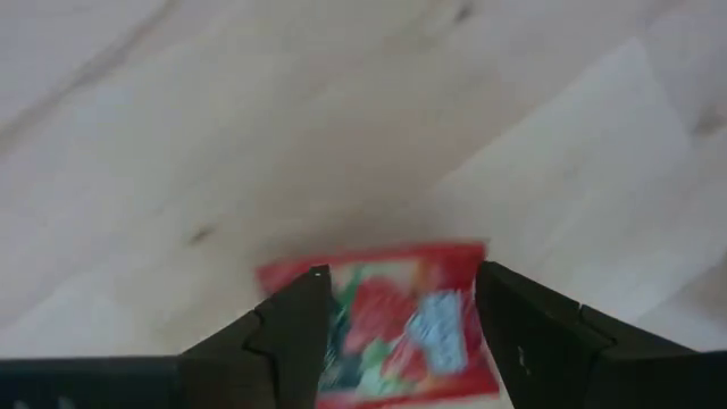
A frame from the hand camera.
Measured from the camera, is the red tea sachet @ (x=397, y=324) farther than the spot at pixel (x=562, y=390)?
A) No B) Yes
B) Yes
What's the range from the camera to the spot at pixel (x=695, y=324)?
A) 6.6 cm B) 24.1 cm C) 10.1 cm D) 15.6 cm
D) 15.6 cm
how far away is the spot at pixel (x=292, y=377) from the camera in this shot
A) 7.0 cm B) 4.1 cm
A) 7.0 cm
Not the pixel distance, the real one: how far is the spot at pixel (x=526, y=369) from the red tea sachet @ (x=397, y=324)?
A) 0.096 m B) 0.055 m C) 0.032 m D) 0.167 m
B) 0.055 m
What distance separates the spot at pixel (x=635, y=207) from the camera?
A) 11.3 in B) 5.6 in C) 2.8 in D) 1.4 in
B) 5.6 in
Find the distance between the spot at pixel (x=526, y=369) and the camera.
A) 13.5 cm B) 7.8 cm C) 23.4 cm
B) 7.8 cm
